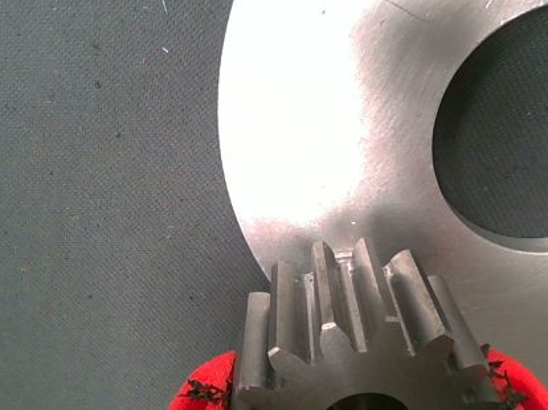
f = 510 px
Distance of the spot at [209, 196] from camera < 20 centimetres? yes
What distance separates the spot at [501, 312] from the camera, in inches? 4.4 inches
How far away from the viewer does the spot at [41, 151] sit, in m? 0.120 metres
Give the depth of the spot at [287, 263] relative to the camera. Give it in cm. 9.6 centimetres
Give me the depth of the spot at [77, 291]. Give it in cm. 13.4 centimetres
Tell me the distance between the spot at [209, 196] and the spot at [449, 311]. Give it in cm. 6.1 centimetres
